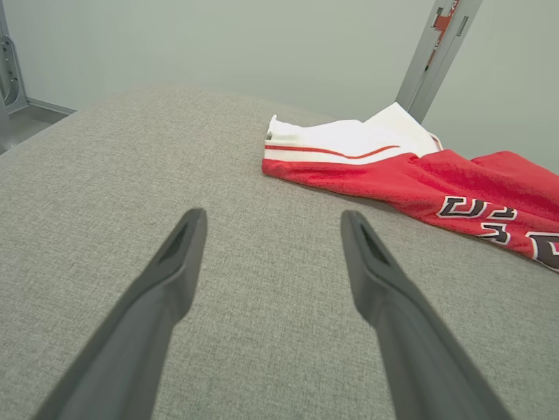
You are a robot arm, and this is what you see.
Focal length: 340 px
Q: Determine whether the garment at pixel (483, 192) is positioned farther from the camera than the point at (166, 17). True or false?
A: false
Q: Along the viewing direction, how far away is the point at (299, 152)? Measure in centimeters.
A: 30.0 centimeters
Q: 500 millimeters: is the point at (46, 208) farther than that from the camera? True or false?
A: false
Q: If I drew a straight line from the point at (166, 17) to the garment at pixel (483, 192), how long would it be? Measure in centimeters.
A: 71.3 centimeters
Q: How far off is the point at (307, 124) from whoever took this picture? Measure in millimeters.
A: 407 millimeters
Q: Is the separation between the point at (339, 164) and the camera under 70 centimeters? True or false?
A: true
